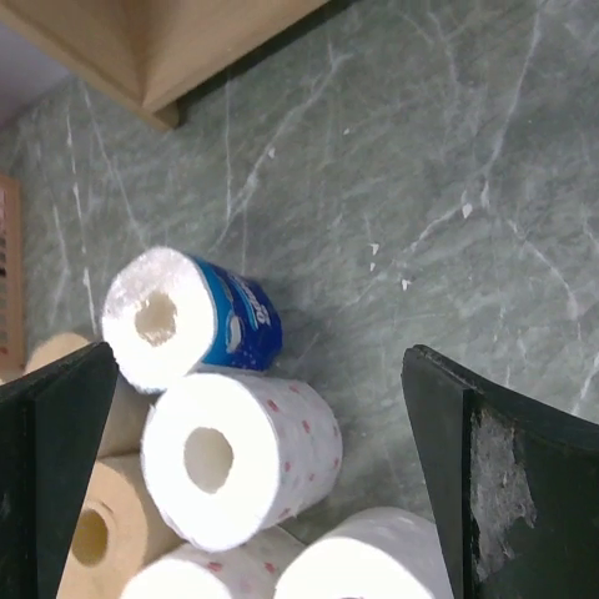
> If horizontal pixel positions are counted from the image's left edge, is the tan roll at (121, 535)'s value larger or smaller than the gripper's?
Smaller.
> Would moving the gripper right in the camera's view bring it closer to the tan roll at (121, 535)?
No.
